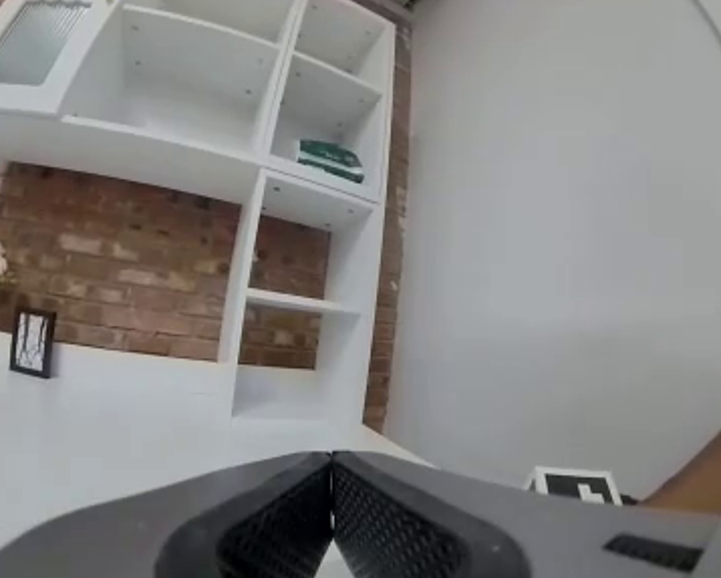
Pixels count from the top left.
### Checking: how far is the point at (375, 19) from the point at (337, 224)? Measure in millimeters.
That's roughly 685 millimeters.

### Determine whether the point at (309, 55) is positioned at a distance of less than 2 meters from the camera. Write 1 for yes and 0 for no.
1

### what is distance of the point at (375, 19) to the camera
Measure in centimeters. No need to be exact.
78 centimeters from the camera.

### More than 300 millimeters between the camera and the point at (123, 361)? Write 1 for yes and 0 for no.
1

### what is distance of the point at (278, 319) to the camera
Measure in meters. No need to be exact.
0.89 meters or so.

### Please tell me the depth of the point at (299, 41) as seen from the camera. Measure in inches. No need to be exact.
Close to 34 inches.

